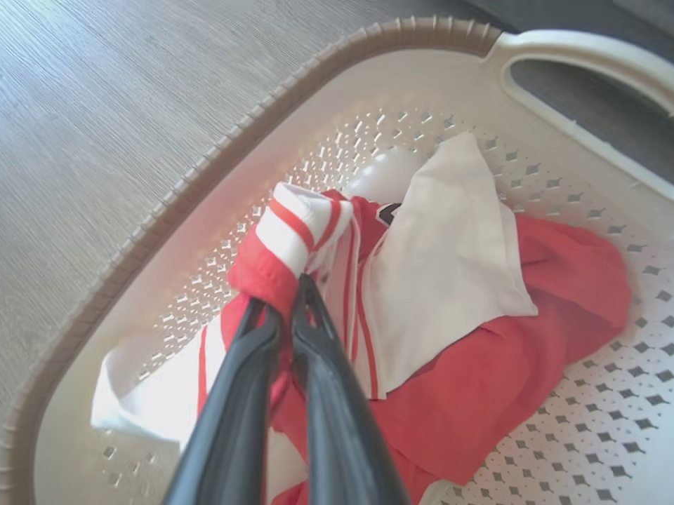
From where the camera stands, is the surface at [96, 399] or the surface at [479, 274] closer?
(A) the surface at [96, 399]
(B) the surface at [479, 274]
A
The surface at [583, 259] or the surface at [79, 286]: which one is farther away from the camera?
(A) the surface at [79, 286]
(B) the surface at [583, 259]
A
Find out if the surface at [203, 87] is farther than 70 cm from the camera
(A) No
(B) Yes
A
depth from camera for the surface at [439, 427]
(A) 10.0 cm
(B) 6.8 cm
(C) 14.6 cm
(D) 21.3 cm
D
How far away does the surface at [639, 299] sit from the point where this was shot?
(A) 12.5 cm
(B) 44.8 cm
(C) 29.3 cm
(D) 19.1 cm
D
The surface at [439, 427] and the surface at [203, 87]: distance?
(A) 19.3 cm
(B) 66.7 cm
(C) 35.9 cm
C
